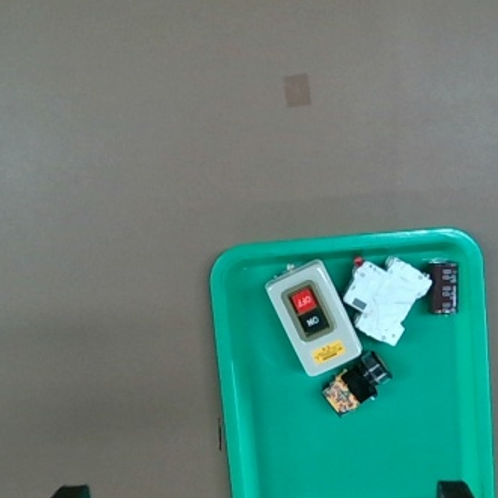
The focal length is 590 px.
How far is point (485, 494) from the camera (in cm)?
58.9
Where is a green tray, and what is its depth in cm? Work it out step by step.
Pixel: (331, 489)
Edge pixels: (223, 409), (488, 385)
Span in pixels = sqrt((488 - 223)^2 + (409 - 385)^2) = 266 px
Physical span ≈ 26.3 cm
Depth = focal length * physical span / span in pixels = 590 * 26.3 / 266 = 58.3 cm
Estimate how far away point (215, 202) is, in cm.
57.6
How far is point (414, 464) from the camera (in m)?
0.61
